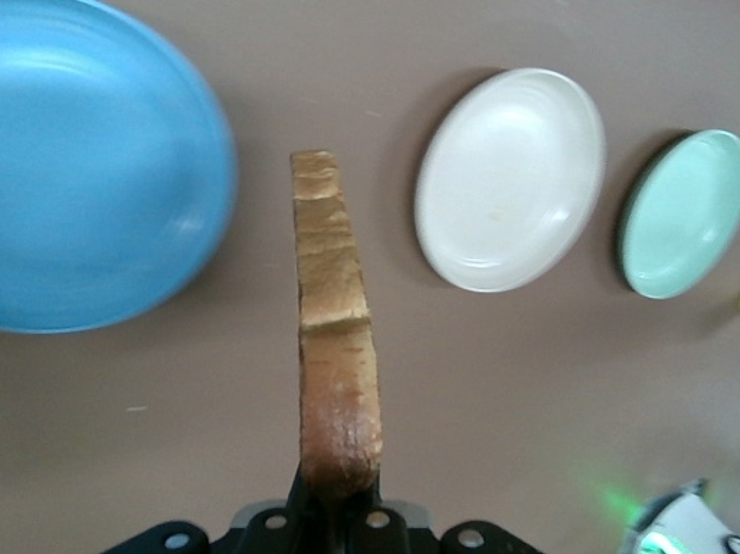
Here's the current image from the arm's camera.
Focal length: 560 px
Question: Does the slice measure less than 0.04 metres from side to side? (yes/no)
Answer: Yes.

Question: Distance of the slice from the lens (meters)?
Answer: 0.124

